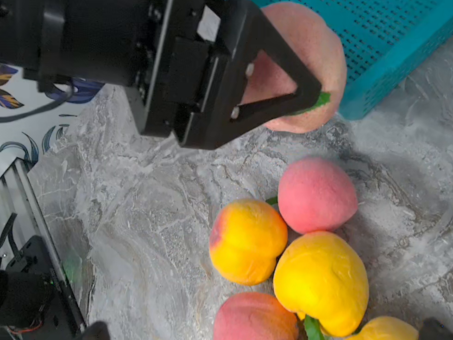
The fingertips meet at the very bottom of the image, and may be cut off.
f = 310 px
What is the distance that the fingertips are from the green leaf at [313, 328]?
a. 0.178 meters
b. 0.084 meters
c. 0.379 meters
a

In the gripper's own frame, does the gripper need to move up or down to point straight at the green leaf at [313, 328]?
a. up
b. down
b

